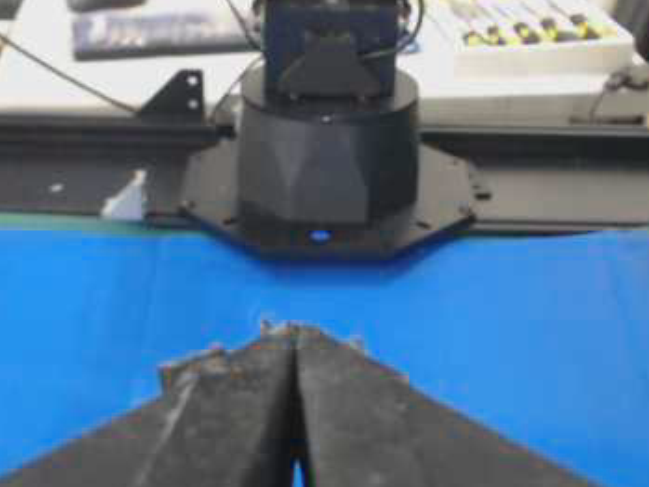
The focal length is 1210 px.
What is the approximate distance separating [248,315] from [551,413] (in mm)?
197

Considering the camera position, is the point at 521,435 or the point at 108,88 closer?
the point at 521,435

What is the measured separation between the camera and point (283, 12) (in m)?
0.741

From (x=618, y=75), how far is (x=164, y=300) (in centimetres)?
52.4

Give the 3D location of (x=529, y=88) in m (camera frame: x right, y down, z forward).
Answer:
(0.183, -0.139, 1.096)

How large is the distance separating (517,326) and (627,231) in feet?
0.524

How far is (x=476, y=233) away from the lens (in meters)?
0.841

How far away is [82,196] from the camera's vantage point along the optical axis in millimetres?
893

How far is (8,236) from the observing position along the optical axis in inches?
32.55

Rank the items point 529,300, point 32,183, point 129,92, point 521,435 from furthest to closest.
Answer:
point 129,92 → point 32,183 → point 529,300 → point 521,435

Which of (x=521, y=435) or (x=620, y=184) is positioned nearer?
(x=521, y=435)

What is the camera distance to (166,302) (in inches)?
29.67

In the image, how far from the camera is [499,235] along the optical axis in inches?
33.14

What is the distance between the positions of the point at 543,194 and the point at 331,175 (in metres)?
0.195

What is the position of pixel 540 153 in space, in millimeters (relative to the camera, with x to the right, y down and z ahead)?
(170, -71, 961)

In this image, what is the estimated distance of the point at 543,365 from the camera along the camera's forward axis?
698 millimetres

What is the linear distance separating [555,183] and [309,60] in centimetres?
25.1

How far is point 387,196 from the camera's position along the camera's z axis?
810mm

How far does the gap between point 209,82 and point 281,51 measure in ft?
1.257

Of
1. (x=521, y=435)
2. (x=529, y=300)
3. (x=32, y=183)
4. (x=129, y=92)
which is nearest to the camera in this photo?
(x=521, y=435)

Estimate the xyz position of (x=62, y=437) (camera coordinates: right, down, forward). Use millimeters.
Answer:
(-138, 102, 629)

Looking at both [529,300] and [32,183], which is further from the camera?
[32,183]

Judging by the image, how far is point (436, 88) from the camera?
1093 mm
